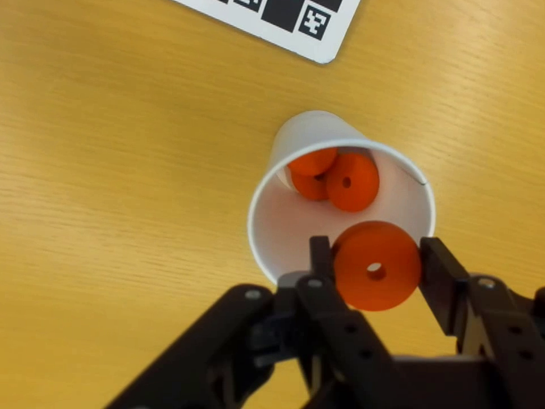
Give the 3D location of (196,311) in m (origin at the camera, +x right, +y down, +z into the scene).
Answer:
(-0.063, 0.090, 0.353)

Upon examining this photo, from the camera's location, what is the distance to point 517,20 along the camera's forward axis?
25.3cm

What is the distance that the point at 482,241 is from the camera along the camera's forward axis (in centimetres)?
33.0

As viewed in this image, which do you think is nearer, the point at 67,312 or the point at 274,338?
the point at 274,338

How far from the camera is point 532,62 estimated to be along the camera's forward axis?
0.27 m

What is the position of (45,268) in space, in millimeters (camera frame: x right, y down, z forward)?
(-171, 49, 329)

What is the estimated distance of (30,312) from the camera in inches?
13.69

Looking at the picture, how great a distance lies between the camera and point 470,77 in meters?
0.27

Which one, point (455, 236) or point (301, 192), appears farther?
point (455, 236)

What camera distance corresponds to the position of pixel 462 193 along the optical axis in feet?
1.01

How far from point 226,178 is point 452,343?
267mm

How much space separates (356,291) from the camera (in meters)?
0.16

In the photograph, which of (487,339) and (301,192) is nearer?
(487,339)

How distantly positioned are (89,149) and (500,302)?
0.26m

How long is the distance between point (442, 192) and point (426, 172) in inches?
0.87

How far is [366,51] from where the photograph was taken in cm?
26.0

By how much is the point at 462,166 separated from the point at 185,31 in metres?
0.21

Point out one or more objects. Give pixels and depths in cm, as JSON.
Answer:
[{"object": "orange pierced disc", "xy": [372, 243], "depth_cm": 15.9}]
